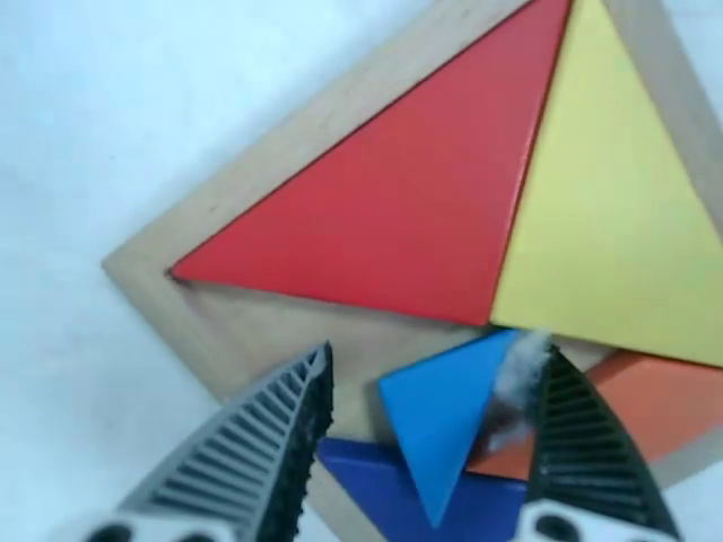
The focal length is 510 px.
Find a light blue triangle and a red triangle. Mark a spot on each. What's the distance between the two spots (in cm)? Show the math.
Light blue triangle: at (435, 398), depth ≈ 11.7 cm
Red triangle: at (395, 223), depth ≈ 10.7 cm
Gap across the image ≈ 4.0 cm
Depth gap = 11.7 - 10.7 = 1.0 cm
Straight-line distance = √(gap across the image² + depth gap²) = √(4.0² + 1.0²) = 4.1 cm
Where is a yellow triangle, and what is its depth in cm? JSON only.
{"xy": [613, 262], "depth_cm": 11.0}
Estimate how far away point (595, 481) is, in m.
0.085
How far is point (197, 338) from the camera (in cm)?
12.0
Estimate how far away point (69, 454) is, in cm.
13.3
